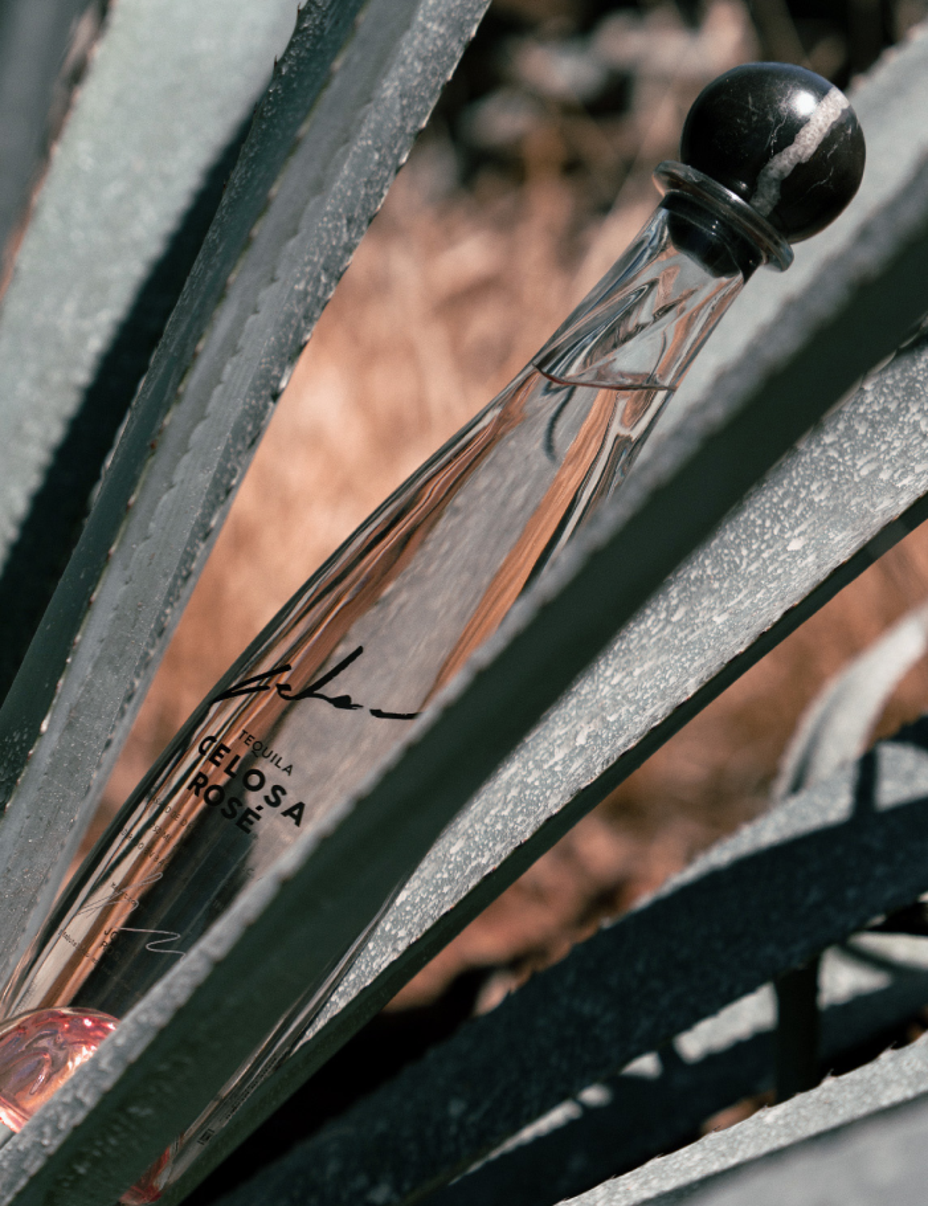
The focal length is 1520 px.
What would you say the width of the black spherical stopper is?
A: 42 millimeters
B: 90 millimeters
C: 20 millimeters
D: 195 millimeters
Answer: A: 42 millimeters
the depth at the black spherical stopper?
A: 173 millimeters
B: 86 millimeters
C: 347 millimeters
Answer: C: 347 millimeters
